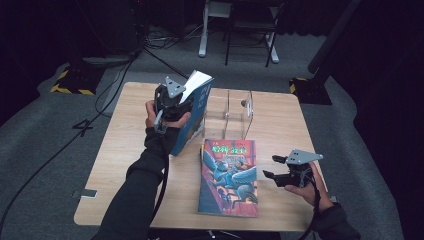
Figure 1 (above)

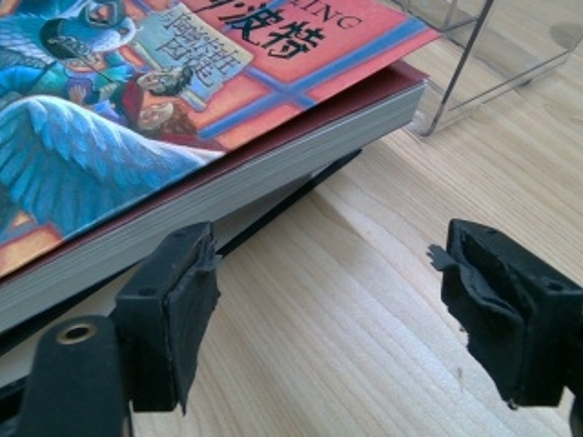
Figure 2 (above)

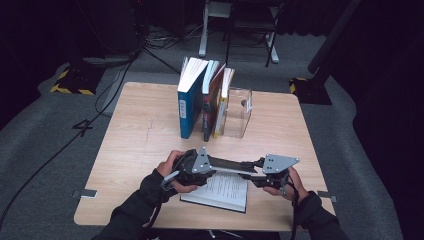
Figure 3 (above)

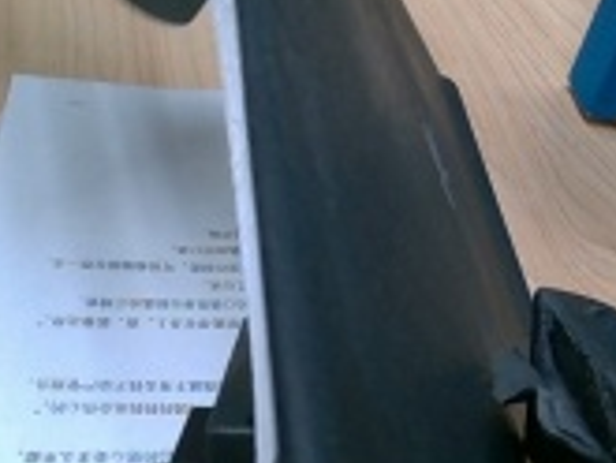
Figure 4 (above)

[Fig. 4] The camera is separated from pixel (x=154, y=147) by 28.1 cm.
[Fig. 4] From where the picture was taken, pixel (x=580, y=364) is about 8.3 cm away.
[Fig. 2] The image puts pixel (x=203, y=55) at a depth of 15.2 cm.
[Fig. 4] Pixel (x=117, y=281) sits 23.7 cm from the camera.
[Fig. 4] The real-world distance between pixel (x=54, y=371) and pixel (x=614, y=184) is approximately 21.0 cm.
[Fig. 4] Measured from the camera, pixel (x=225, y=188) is 27.1 cm away.
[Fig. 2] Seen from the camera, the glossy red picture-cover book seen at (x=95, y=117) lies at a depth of 13.5 cm.
